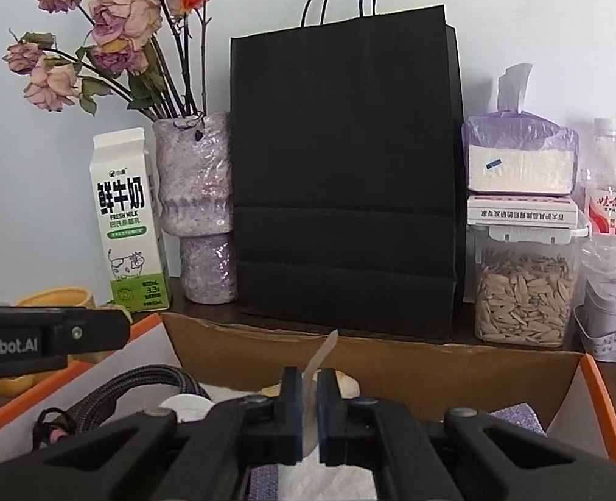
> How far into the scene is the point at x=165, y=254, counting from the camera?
About 63 cm.
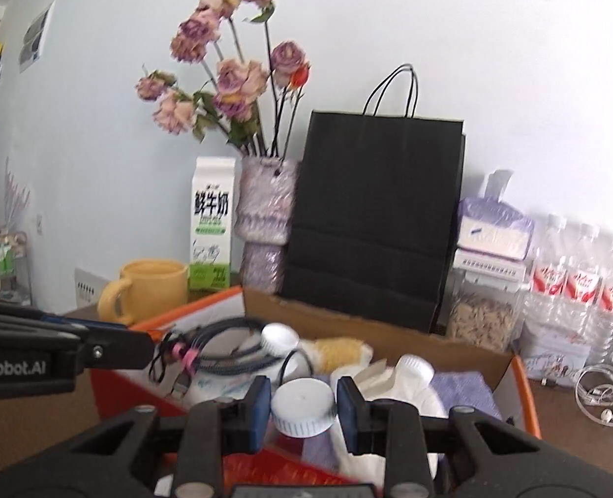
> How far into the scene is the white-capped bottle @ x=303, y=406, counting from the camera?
About 13 cm.
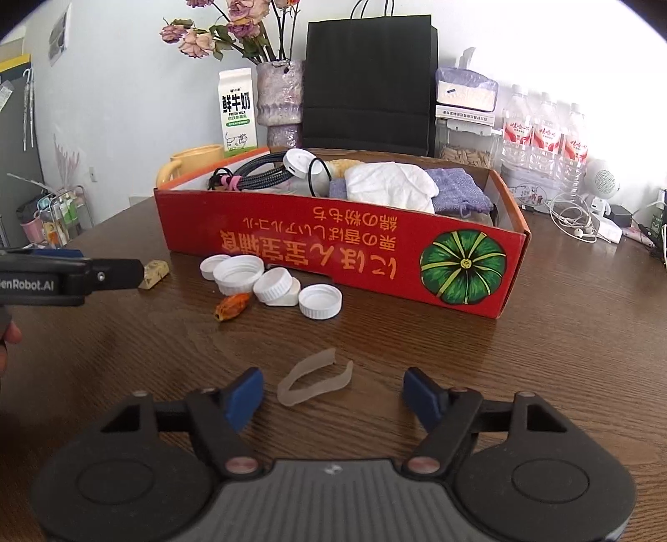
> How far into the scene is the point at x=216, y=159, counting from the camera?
About 44 cm.
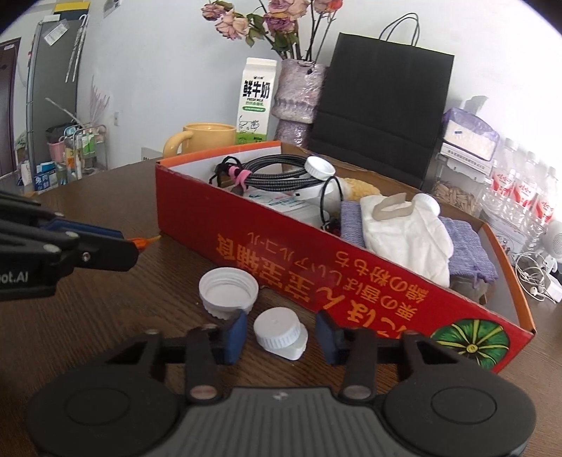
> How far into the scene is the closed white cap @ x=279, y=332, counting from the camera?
About 15 cm.
